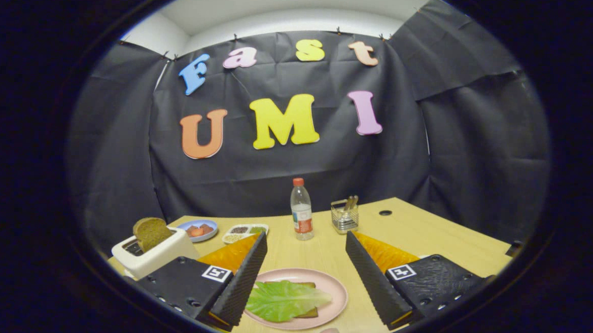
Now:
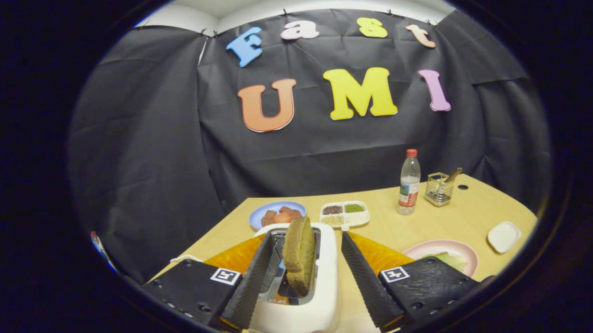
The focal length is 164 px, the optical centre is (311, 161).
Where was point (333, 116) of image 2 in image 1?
[255, 146]
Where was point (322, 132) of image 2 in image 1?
[246, 160]
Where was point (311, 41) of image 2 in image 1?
[246, 70]
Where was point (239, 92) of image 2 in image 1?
[181, 120]
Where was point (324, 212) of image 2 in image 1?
[232, 231]
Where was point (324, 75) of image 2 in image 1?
[251, 105]
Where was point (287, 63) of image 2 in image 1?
[223, 93]
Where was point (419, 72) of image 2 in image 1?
[349, 94]
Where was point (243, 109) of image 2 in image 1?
[182, 136]
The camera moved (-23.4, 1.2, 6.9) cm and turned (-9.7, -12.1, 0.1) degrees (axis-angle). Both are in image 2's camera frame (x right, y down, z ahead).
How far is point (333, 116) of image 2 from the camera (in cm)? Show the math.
In image 1: (255, 146)
Lens distortion: too large to triangulate
Depth by eye ≈ 76.8 cm
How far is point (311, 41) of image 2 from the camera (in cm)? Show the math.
In image 1: (246, 70)
Lens distortion: too large to triangulate
Depth by eye ≈ 68.2 cm
